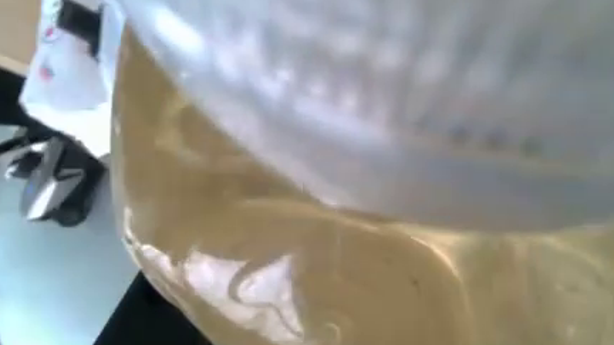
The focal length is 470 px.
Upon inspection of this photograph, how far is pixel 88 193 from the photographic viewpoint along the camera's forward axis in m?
2.006

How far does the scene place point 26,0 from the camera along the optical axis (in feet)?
2.624

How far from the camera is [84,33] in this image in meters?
0.468

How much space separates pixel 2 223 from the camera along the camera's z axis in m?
2.667

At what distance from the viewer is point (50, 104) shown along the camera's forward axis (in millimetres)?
492

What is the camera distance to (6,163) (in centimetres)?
197.2

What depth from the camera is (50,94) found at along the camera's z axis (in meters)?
0.496

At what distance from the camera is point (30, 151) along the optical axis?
201.0 centimetres

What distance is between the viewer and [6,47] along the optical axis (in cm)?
81.3
